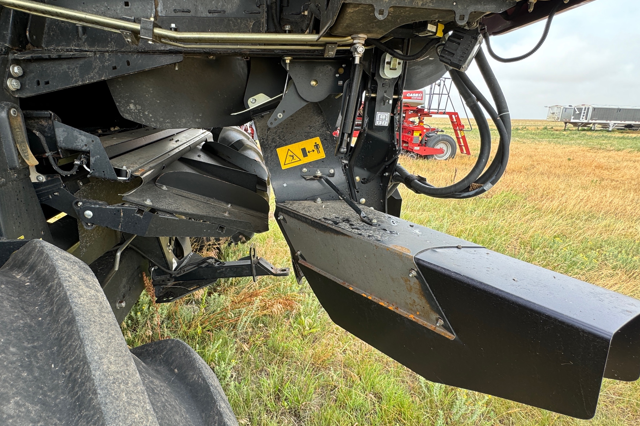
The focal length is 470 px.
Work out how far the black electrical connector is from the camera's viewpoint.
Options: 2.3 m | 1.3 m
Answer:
1.3 m
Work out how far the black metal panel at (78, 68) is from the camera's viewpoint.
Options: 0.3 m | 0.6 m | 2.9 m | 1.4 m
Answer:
1.4 m
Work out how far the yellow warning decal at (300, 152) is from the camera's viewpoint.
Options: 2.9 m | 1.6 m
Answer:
1.6 m
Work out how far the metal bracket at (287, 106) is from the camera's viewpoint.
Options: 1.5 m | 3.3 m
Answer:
1.5 m
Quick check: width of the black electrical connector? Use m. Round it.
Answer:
0.1 m
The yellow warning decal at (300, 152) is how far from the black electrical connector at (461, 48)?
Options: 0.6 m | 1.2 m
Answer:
0.6 m
